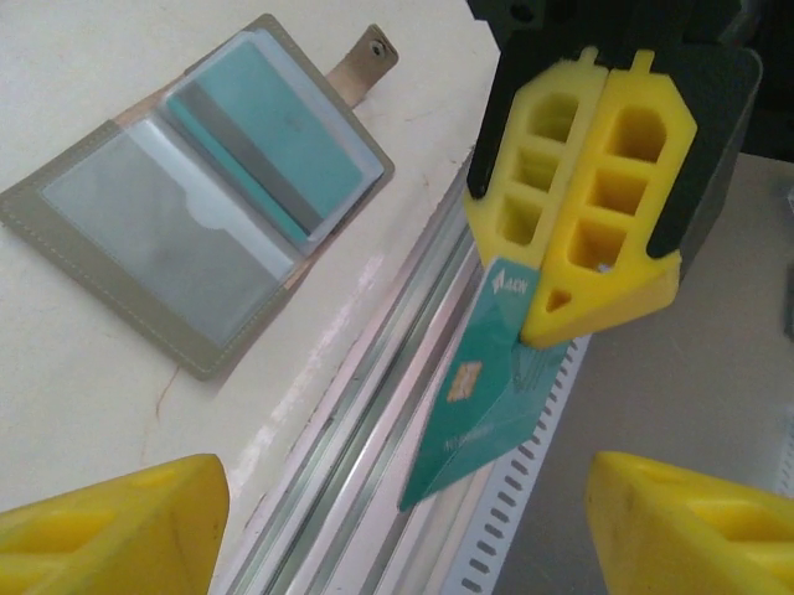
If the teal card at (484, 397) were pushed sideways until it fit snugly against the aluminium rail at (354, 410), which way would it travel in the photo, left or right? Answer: left
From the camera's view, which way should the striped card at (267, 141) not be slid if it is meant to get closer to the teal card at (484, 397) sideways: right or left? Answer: left
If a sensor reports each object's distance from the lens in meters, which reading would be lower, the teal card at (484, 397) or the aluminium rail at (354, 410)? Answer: the teal card
